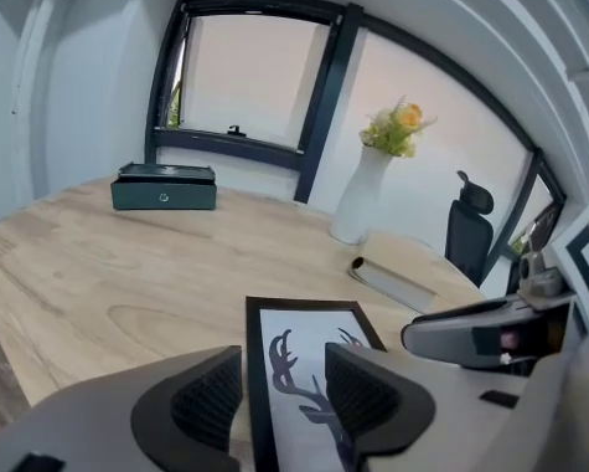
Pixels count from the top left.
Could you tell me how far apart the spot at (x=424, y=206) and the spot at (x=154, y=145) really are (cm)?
166.8 centimeters.
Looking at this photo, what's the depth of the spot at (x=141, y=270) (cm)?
20.1 centimeters.
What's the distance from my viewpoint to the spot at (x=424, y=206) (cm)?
107.9 centimeters.
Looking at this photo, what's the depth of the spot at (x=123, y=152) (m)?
0.693 meters.
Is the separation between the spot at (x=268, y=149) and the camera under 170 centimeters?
Yep.
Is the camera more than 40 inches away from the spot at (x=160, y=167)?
Nope.
